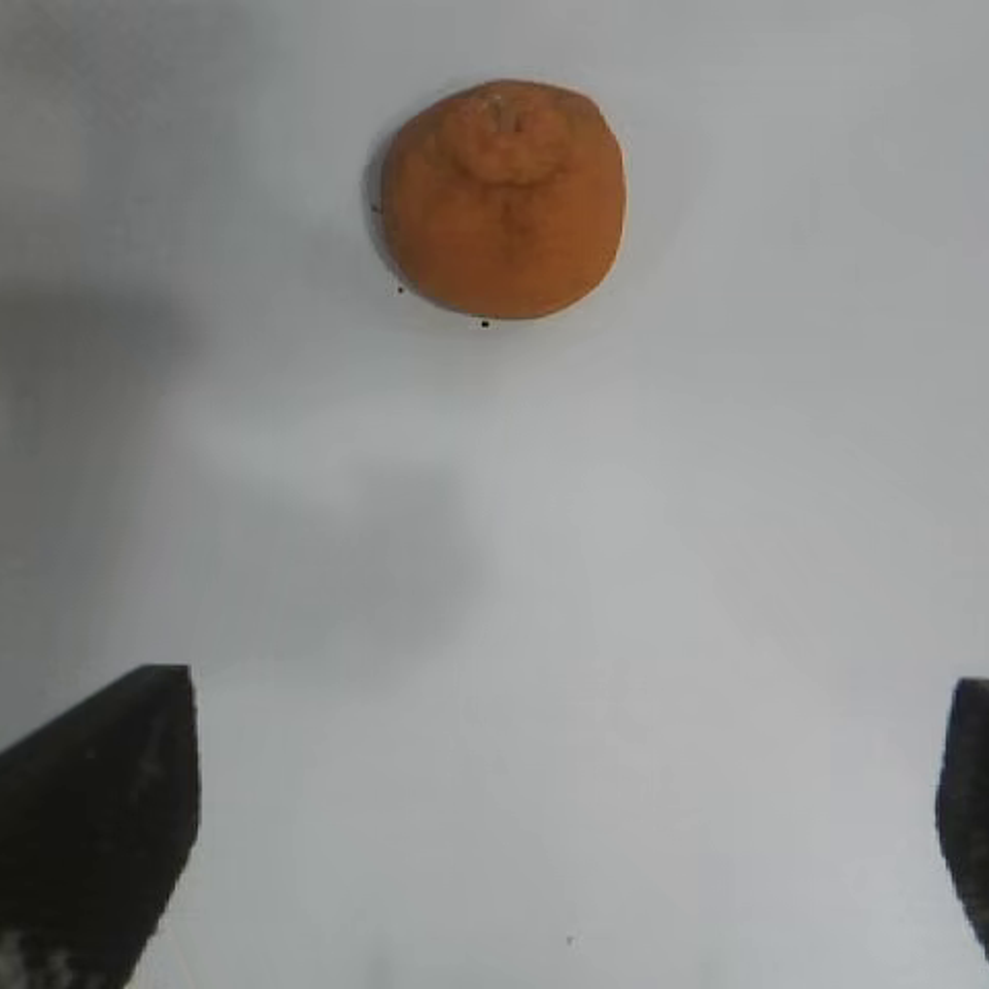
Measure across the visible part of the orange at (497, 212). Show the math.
True size ≈ 6.5 cm
Opposite edges: (497, 81), (497, 318)
Size in the image = 318 - 81 = 237 px
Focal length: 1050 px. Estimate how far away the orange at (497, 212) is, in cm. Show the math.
Depth = focal length · true size / size in the image = 1050 · 6.5 / 237 = 28.8 cm
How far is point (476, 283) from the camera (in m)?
0.296
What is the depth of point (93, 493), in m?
0.326
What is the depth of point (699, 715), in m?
0.315
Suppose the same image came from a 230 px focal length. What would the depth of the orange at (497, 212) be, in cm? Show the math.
Depth = focal length · true size / size in the image = 230 · 6.5 / 237 = 6.3 cm
